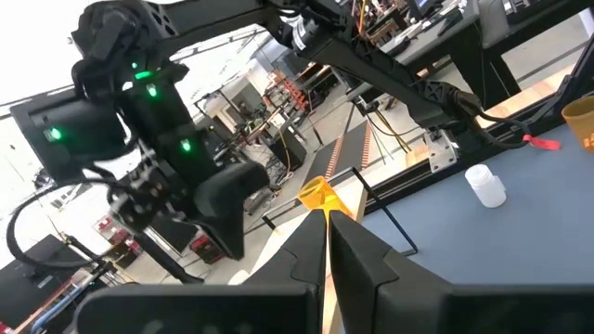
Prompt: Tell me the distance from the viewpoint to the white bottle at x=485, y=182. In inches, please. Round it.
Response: The camera is 17 in from the white bottle at x=485, y=182.

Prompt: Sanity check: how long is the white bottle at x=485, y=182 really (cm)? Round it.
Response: About 7 cm.

